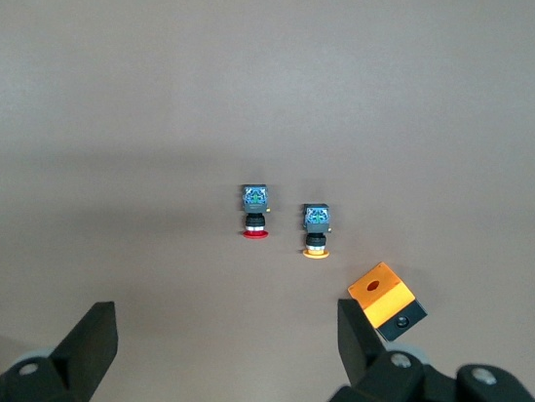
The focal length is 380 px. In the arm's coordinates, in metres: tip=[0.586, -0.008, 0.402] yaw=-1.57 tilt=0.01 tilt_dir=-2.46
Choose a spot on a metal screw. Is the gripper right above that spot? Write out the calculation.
Metal screw: at (481, 375)
Where the gripper would land: (240, 177)
Error right in the image ≈ 0.068 m
Error up in the image ≈ 0.016 m (measured in the arm's xy plane; from this camera angle, the point appears below the landing spot)
Image right, in the arm's axes = (cos(yaw), sin(yaw)) = (cos(-1.57), sin(-1.57)) = (0.001, -1.000)
Image up, in the arm's axes = (-sin(yaw), cos(yaw)) = (1.000, 0.001)
Move = error right · image right + error up · image up = 0.068 · (0.001, -1.000) + 0.016 · (1.000, 0.001) = (0.016, -0.068) m
Target = tip + move = (0.586, -0.008) + (0.016, -0.068) = (0.602, -0.076) m
Length of the move = √(0.016² + (-0.068)²) = 0.070 m
Lined up (within 0.02 m)? 0.070 ≥ 0.02, so no
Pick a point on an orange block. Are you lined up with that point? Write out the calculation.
Orange block: at (380, 292)
Where the gripper would land: (240, 177)
Error right in the image ≈ 0.195 m
Error up in the image ≈ -0.158 m
Image right, in the arm's axes = (cos(yaw), sin(yaw)) = (cos(-1.57), sin(-1.57)) = (0.001, -1.000)
Image up, in the arm's axes = (-sin(yaw), cos(yaw)) = (1.000, 0.001)
Move = error right · image right + error up · image up = 0.195 · (0.001, -1.000) + (-0.158) · (1.000, 0.001) = (-0.158, -0.195) m
Target = tip + move = (0.586, -0.008) + (-0.158, -0.195) = (0.428, -0.203) m
Length of the move = √((-0.158)² + (-0.195)²) = 0.251 m
Lined up (within 0.02 m)? 0.251 ≥ 0.02, so no
